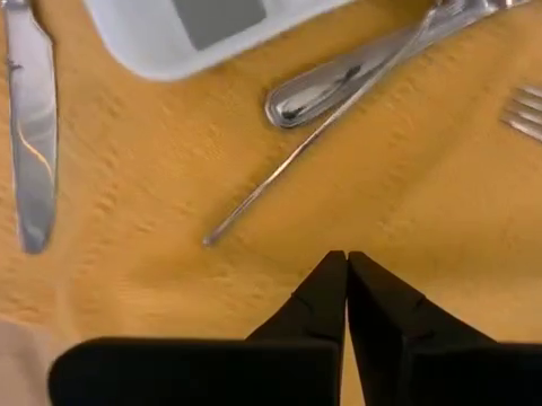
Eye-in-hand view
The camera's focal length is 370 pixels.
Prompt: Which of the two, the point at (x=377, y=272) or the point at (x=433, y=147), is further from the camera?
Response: The point at (x=433, y=147)

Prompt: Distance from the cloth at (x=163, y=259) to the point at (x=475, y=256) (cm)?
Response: Approximately 15.3 centimeters

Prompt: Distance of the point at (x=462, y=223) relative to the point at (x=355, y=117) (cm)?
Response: Approximately 7.2 centimeters

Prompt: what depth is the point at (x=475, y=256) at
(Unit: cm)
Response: Approximately 17.0 centimeters

